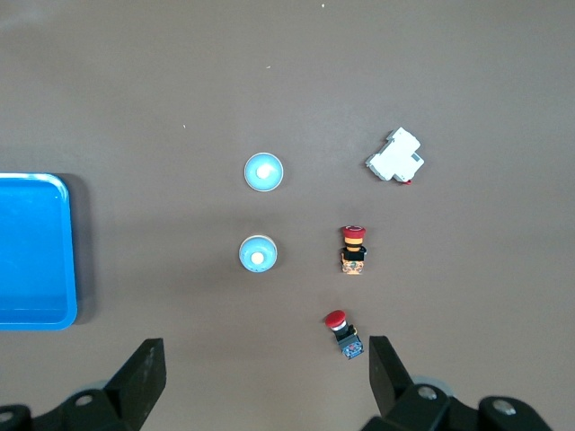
<question>With respect to the image's vertical axis, is the red-capped button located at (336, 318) displaced down or up from the white plastic block located at (398, 162)?</question>
<answer>Down.</answer>
<question>Compared with 140 mm, is the white plastic block located at (398, 162) narrower? (Y/N)</question>
<answer>Y.</answer>
<question>To sit in the horizontal centre of the image, should the white plastic block located at (398, 162) move right or left?</question>
<answer>Left.</answer>
